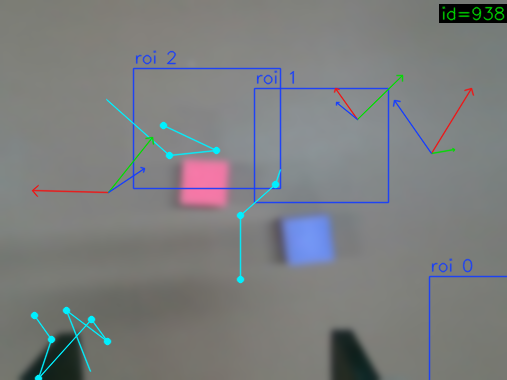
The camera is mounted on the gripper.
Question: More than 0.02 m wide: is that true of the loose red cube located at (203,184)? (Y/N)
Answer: Y

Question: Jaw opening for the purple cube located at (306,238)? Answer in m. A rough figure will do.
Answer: 0.07

